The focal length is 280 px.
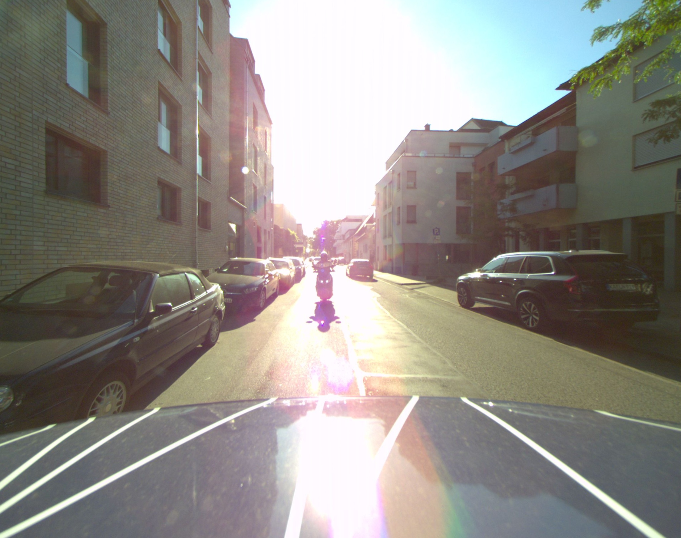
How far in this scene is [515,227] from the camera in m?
18.0

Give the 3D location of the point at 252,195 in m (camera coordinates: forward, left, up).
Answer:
(19.14, 6.36, 5.25)

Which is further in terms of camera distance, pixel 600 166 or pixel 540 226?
pixel 540 226

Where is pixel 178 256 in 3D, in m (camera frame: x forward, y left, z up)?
(9.09, 5.59, 0.44)

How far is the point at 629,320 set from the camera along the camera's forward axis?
17.8 feet

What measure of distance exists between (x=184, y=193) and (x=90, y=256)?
15.1ft

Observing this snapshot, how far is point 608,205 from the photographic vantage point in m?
12.7

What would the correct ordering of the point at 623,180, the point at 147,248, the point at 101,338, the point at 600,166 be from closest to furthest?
the point at 101,338
the point at 147,248
the point at 623,180
the point at 600,166

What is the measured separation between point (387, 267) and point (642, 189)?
1813cm

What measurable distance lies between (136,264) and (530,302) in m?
9.86

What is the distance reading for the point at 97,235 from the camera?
5.67 metres

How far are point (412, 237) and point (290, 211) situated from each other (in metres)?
25.7

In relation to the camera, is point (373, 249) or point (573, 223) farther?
point (373, 249)

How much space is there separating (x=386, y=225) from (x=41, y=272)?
1062 inches

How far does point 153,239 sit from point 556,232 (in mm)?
20245

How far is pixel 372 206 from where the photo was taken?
36.2 meters

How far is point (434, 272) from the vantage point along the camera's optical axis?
23999 mm

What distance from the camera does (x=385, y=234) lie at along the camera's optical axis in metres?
29.3

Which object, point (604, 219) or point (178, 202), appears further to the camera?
point (604, 219)

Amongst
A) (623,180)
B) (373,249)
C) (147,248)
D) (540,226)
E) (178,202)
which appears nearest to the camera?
(147,248)

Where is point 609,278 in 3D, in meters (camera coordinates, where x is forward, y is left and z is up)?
(5.61, -5.08, -0.17)

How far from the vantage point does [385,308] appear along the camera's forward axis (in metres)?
9.32

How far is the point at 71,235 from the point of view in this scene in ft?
16.7
